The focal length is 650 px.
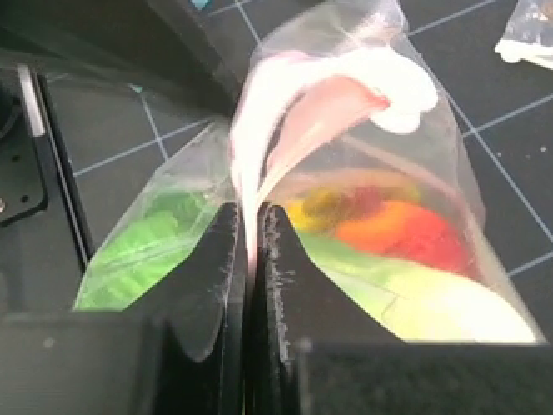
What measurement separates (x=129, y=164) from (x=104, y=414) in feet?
1.590

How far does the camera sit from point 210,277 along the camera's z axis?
0.315 ft

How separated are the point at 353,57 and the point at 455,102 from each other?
0.383 m

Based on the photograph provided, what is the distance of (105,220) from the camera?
0.483 m

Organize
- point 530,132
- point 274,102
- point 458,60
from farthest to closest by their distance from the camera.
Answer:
point 458,60, point 530,132, point 274,102

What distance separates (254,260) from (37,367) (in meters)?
0.073

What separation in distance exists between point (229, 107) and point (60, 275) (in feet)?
1.204

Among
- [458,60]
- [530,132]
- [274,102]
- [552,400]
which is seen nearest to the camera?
[552,400]

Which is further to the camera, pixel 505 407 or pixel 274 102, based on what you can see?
pixel 274 102

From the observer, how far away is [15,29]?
0.486ft

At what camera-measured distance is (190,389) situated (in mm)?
48

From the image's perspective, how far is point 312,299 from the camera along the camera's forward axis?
0.089 metres

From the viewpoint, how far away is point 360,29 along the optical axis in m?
0.143

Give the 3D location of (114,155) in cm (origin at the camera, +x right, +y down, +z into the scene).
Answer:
(-12.7, -4.1, 50.8)

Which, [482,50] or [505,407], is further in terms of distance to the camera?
[482,50]

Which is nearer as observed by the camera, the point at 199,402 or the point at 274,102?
the point at 199,402

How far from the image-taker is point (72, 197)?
1.627ft

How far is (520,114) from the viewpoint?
479mm

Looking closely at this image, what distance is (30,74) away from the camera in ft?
1.825

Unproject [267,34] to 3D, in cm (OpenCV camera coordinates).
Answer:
(-0.8, -14.8, 54.4)

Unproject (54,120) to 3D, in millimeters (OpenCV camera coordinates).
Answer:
(-184, -72, 532)

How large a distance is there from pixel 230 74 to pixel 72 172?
16.09 inches

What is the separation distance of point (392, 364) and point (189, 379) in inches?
0.74
